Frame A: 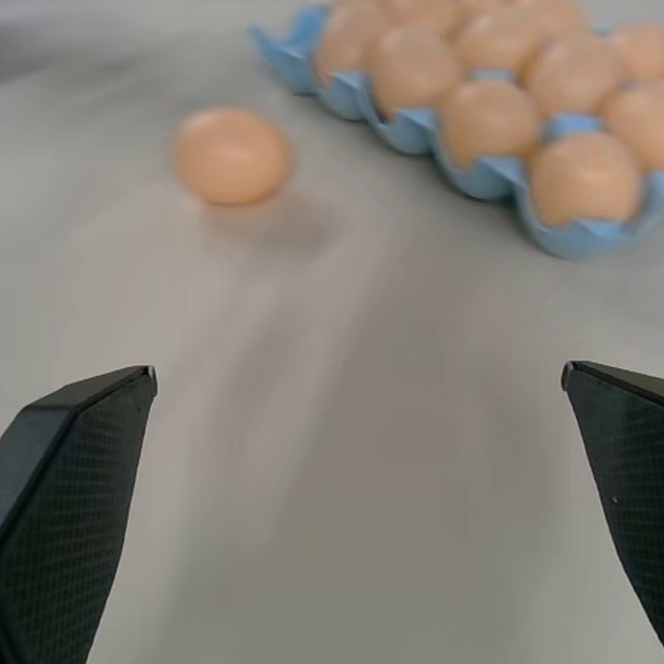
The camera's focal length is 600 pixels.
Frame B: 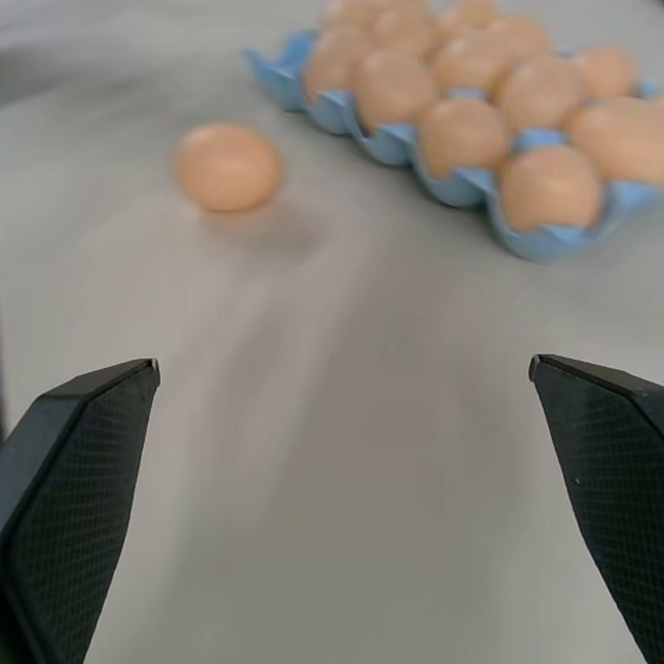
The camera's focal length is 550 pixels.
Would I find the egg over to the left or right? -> right
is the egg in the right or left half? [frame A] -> right
